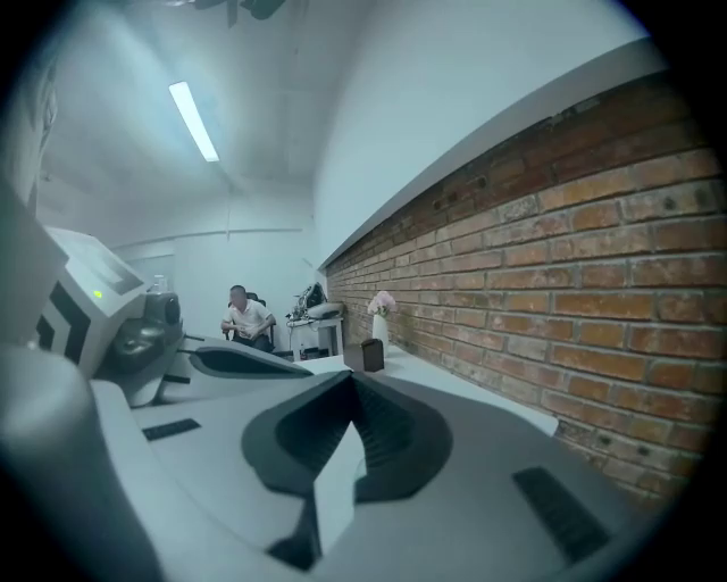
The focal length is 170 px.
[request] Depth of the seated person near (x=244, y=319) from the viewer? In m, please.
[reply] 1.78 m
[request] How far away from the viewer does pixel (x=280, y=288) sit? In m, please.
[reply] 2.48 m
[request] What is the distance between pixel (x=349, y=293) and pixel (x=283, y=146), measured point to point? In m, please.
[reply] 2.21 m
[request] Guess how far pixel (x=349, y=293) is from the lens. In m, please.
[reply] 1.62 m
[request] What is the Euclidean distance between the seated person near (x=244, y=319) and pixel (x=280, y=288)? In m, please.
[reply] 0.80 m
